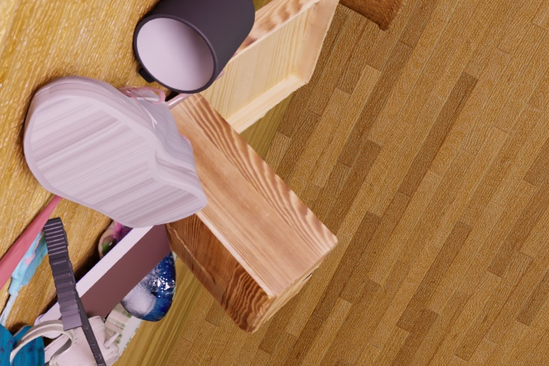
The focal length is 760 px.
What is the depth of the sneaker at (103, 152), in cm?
58.8
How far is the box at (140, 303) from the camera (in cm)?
120.7
